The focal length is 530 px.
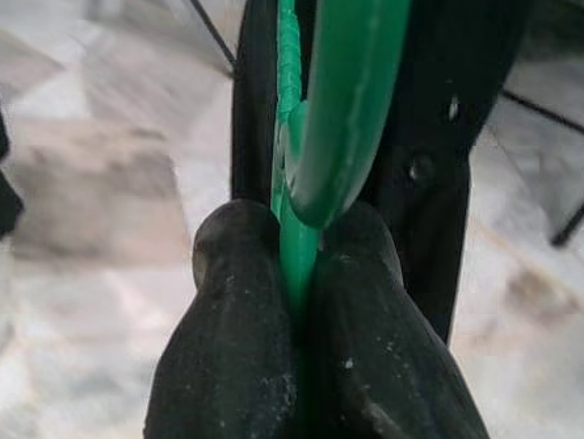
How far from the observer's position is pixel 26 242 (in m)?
0.828

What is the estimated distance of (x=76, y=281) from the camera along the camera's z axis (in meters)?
0.806

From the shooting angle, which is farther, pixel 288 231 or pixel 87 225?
pixel 87 225

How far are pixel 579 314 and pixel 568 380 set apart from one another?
4.33 inches

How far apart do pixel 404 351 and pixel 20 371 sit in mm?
811

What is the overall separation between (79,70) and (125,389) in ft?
2.121

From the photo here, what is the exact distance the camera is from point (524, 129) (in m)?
1.032

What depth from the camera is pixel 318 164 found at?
6.2cm

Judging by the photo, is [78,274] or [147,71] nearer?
[78,274]

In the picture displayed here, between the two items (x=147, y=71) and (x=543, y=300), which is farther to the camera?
(x=147, y=71)

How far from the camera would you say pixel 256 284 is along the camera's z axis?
0.221ft

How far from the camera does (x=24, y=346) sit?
0.748 m

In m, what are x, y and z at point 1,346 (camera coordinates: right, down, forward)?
(-0.429, 0.188, 0.744)

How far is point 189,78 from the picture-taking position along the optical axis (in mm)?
1038

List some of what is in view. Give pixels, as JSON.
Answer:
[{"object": "green hanger", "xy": [349, 50]}]

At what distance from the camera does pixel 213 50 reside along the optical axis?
108.2cm

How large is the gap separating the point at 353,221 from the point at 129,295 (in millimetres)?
782

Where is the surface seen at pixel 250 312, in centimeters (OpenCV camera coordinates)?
(-0.5, 1.1, 6.3)
